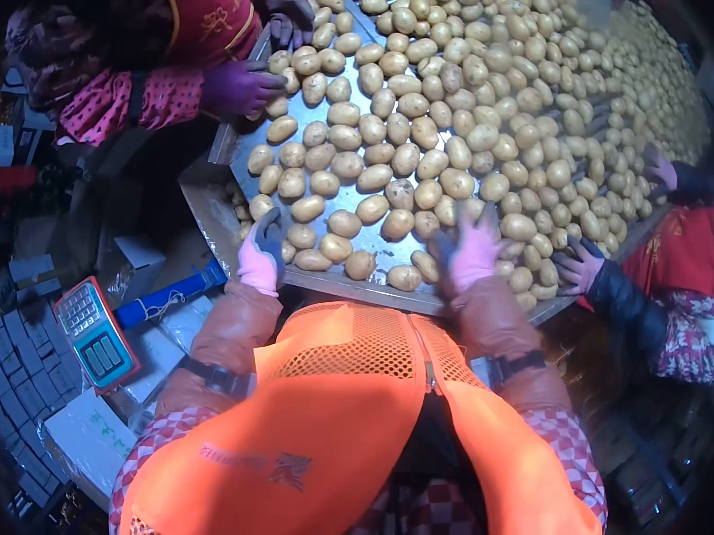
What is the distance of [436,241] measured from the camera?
1.626ft

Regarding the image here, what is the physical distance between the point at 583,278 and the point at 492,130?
14.20 inches

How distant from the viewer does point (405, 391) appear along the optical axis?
210 mm

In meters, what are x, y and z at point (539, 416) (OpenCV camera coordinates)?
(0.218, 0.178, 0.236)

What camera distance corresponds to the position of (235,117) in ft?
1.49

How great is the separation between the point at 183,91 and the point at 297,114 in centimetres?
24.8

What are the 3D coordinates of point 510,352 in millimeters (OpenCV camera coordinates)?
(215, 120, 329)

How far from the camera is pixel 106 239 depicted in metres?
1.00

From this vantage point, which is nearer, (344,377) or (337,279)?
(344,377)

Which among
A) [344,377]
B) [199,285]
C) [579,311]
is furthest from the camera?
[199,285]

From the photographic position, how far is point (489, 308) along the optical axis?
0.37 metres

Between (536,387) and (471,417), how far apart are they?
0.618ft

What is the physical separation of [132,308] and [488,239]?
33.67 inches

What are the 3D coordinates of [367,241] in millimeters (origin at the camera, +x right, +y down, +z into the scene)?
(21, -52, 541)

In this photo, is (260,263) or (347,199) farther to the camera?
(347,199)

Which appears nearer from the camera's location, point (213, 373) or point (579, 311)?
point (213, 373)

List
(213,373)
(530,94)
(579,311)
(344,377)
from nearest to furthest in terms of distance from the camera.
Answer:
(344,377) → (213,373) → (530,94) → (579,311)

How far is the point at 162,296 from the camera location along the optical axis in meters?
0.66

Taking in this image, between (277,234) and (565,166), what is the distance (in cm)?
57.8

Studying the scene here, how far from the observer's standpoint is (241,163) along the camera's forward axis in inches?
20.24

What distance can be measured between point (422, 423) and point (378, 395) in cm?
4.6

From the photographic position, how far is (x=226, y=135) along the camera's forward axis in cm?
46.1

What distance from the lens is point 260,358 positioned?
35.3cm
